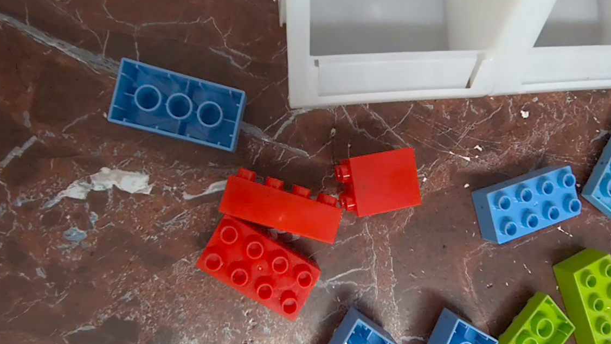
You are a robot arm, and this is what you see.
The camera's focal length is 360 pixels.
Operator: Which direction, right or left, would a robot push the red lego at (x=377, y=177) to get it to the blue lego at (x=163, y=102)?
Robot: left
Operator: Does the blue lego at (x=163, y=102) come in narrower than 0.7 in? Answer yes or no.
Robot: no
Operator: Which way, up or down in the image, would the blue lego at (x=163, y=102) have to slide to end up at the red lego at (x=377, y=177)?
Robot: down
